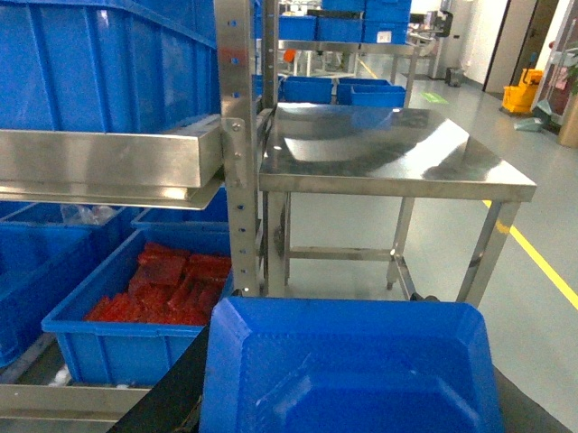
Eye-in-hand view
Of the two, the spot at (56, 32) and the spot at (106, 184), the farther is the spot at (106, 184).
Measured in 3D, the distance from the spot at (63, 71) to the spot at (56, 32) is 4.2 cm.
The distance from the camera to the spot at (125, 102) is 46.3 cm.
